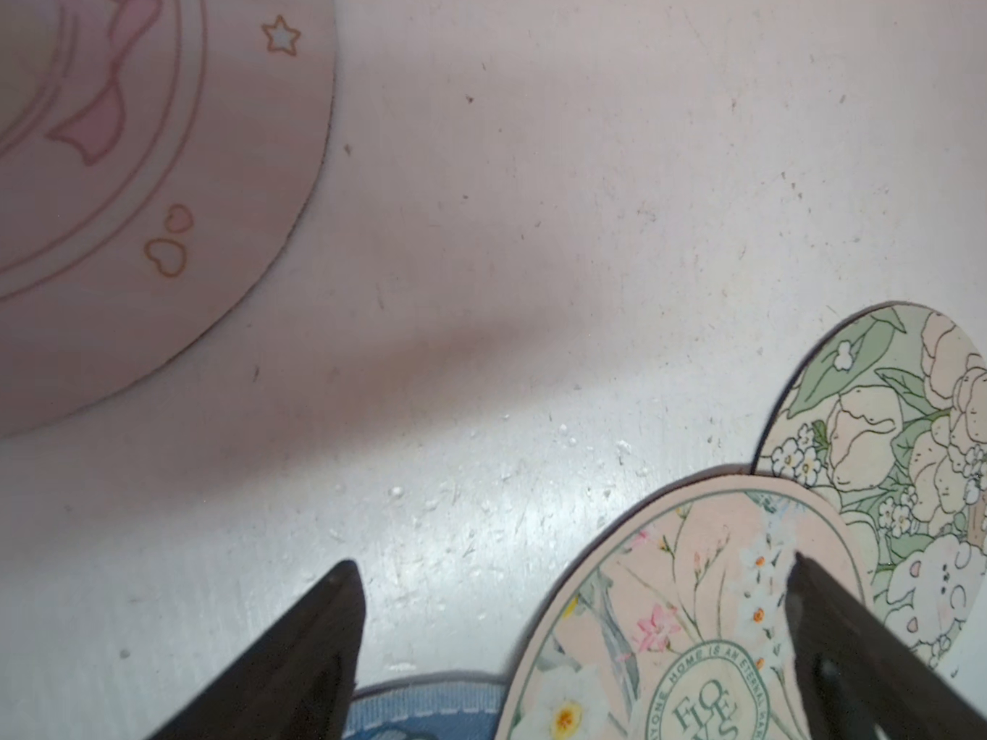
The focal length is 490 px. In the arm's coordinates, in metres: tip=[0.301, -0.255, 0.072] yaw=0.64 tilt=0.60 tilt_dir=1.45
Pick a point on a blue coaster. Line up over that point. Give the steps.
Blue coaster: pixel (410, 719)
Going straight down, the gripper lands at: (487, 486)
Offset right in the image ≈ -0.023 m
Offset up in the image ≈ -0.061 m
Image right, in the arm's axes = (cos(yaw), sin(yaw)) = (cos(0.64), sin(0.64)) = (0.802, 0.597)
Image up, in the arm's axes = (-sin(yaw), cos(yaw)) = (-0.597, 0.802)
Move = offset right × image right + offset up × image up = -0.023 × (0.802, 0.597) + (-0.061) × (-0.597, 0.802) = (0.018, -0.063) m
New position = tip + move = (0.301, -0.255) + (0.018, -0.063) = (0.319, -0.318) m
Length of the move = √(0.018² + (-0.063)²) = 0.066 m
Lined up to begin with (within 0.02 m)? 0.066 ≥ 0.02, so no
